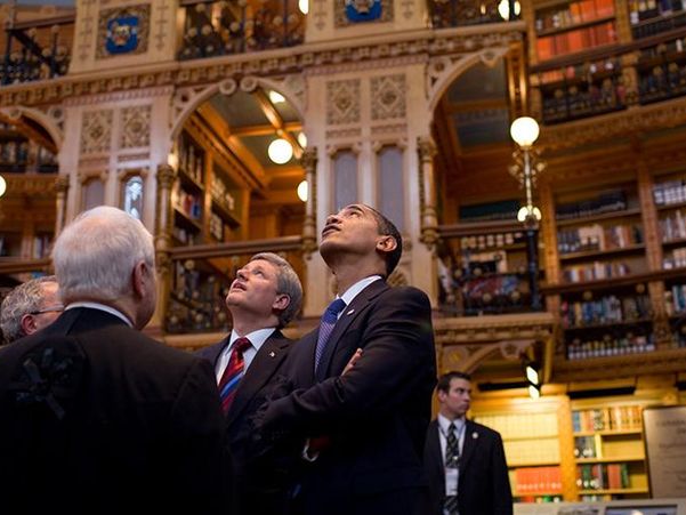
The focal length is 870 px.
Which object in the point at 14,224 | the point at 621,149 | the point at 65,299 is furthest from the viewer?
the point at 14,224

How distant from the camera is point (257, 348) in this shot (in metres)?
2.73

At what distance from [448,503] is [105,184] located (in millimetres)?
4834

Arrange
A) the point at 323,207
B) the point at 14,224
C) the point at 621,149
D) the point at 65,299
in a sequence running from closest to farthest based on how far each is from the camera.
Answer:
the point at 65,299 < the point at 323,207 < the point at 621,149 < the point at 14,224

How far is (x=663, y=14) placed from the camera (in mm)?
9293

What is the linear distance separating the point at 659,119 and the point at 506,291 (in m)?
2.70

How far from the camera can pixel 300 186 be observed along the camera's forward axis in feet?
27.3

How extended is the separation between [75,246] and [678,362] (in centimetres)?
722

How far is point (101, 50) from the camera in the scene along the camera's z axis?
8.57 meters

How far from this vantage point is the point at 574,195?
30.6 ft

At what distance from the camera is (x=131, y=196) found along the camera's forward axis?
8038 mm

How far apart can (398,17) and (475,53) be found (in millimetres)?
779

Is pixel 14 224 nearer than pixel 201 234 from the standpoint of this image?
No

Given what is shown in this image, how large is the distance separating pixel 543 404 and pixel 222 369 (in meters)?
6.41

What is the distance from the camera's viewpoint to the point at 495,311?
23.0ft

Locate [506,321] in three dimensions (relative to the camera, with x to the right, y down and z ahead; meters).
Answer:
(1.27, 0.50, 6.76)

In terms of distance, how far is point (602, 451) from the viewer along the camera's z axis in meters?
8.35

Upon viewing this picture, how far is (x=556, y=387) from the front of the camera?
28.1 ft

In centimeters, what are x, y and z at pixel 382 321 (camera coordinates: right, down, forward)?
(10, 16, 215)

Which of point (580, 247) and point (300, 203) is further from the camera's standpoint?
point (300, 203)

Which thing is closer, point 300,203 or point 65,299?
point 65,299

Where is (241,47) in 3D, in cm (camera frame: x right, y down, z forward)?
(-98, -202, 836)

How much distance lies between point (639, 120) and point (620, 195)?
2.90 feet
